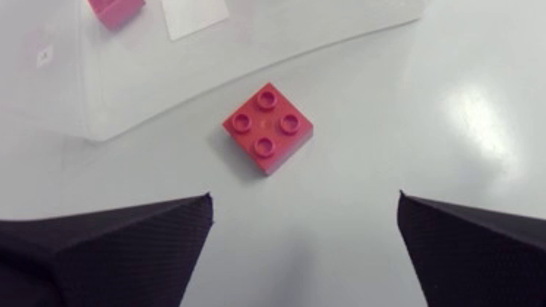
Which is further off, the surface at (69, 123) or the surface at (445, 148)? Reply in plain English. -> The surface at (69, 123) is more distant.
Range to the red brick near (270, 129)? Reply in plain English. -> I'd say 15.7 centimetres.
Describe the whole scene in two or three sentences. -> A toy building brick with four round studs rests on a smooth, pale, shiny surface. Two dark gripper fingers reach in from the lower left and lower right, and a see-through plastic item with a similar brick partly visible lies at the top left. A bright patch of reflected light shows on the right.
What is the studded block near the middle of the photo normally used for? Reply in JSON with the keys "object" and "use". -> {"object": "toy building brick", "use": "joining with other bricks to build things in play"}
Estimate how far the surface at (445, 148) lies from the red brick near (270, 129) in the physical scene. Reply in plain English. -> That's roughly 9.6 centimetres.
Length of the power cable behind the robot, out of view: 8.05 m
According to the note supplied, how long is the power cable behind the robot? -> The power cable behind the robot is 8.05 m long.
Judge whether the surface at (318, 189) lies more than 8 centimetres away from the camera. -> yes
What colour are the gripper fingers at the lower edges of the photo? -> Black
